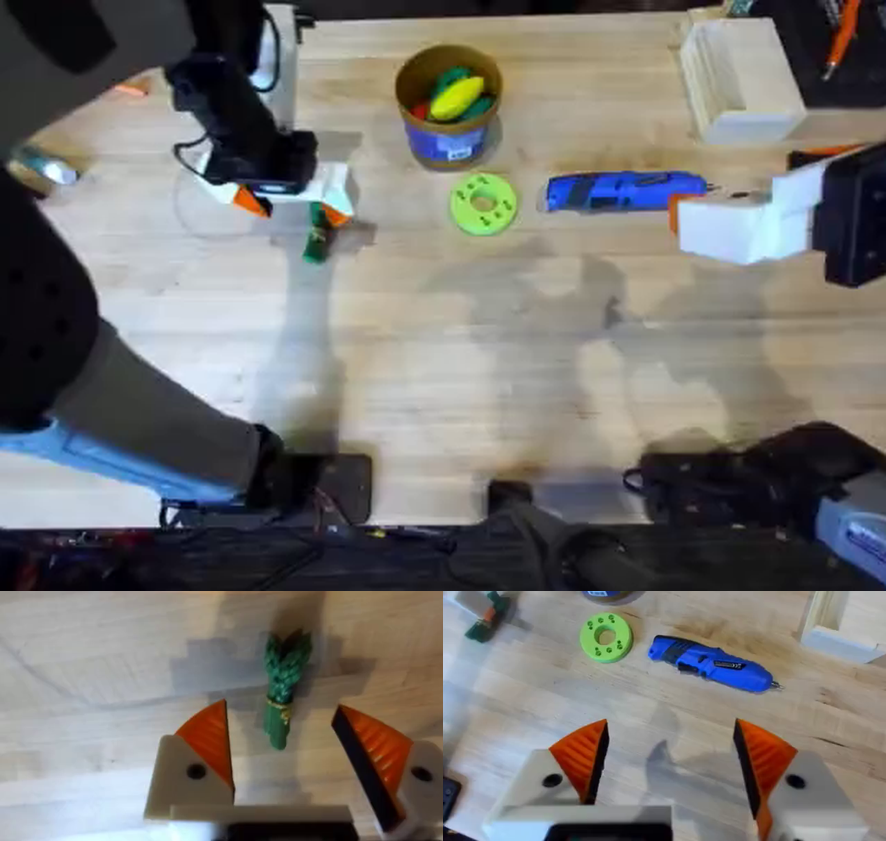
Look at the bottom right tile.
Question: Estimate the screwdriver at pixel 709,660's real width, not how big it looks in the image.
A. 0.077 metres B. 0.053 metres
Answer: B. 0.053 metres

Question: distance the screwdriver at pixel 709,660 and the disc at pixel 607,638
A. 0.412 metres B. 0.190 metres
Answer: B. 0.190 metres

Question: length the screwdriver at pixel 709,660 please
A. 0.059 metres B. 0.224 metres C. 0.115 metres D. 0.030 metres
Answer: B. 0.224 metres

